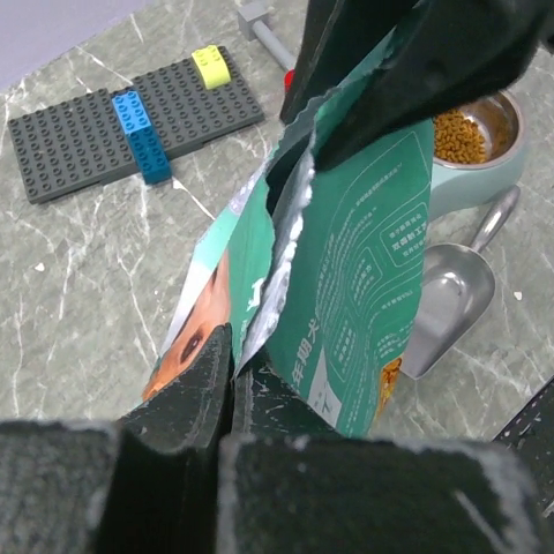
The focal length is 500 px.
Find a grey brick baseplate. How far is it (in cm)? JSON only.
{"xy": [70, 147], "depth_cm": 58.5}
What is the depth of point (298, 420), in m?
0.08
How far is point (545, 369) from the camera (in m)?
0.47
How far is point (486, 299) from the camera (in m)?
0.47
